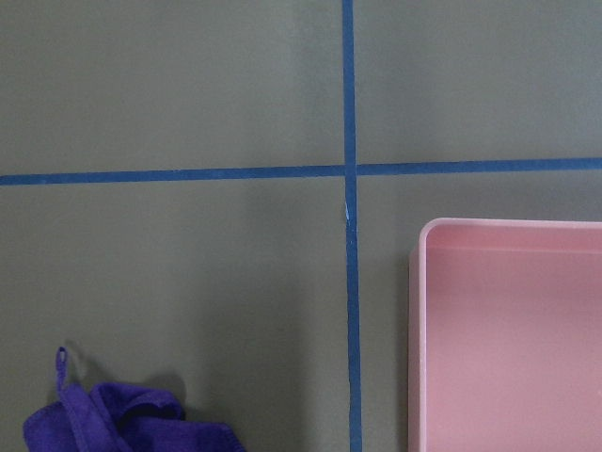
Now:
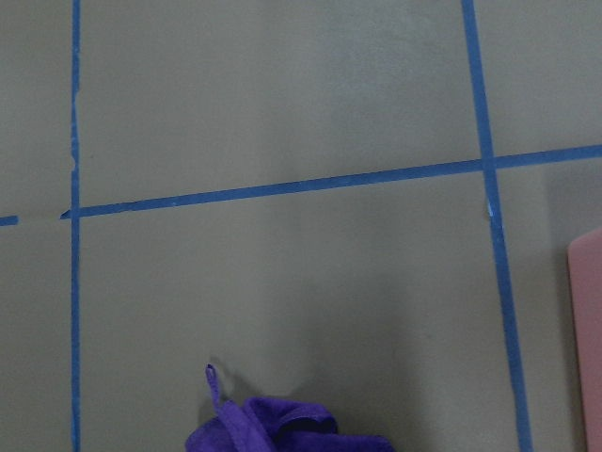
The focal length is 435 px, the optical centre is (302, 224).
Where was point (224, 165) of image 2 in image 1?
[100, 146]
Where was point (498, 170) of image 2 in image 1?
[358, 177]
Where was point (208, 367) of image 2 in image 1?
[60, 350]
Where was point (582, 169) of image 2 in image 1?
[431, 183]
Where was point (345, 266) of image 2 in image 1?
[209, 257]
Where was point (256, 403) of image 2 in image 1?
[106, 388]
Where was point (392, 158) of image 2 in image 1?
[264, 156]
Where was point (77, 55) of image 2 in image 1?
out of view
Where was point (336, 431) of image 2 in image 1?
[181, 418]
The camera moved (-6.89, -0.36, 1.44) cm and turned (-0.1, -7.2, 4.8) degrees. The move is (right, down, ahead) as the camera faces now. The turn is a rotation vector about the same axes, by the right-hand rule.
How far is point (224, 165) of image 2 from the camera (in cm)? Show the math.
In image 1: (100, 146)
Lens distortion: small
Without the rotation = (100, 146) rotated by (0.1, 7.2, -4.8) degrees = (158, 163)
Shift in x = 158 − 224 = -66 px
Pixels from centre = 158 − 302 = -144 px
Depth = (focal length × move right − pixels from centre × move ahead) ÷ shift = (435 × (-6.89) − (-144) × 1.44) ÷ (-66) = (-2997.15 − (-207.36)) ÷ (-66) = -2789.79 ÷ (-66) = 42.3 cm
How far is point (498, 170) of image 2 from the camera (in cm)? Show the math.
In image 1: (358, 177)
Lens distortion: small
Without the rotation = (358, 177) rotated by (0.1, 7.2, -4.8) degrees = (410, 168)
Shift in x = 410 − 498 = -88 px
Pixels from centre = 410 − 302 = 108 px
Depth = (focal length × move right − pixels from centre × move ahead) ÷ shift = (435 × (-6.89) − 108 × 1.44) ÷ (-88) = (-2997.15 − 155.52) ÷ (-88) = -3152.67 ÷ (-88) = 35.8 cm
